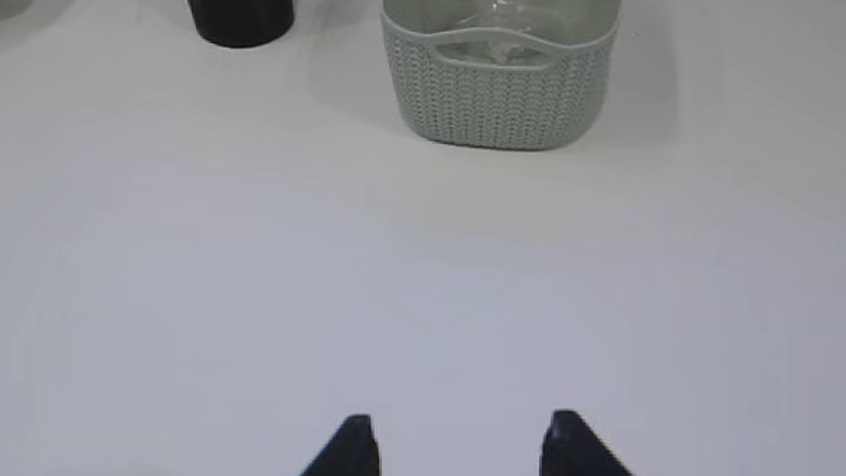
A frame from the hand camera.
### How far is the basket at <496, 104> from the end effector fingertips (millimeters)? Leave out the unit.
362

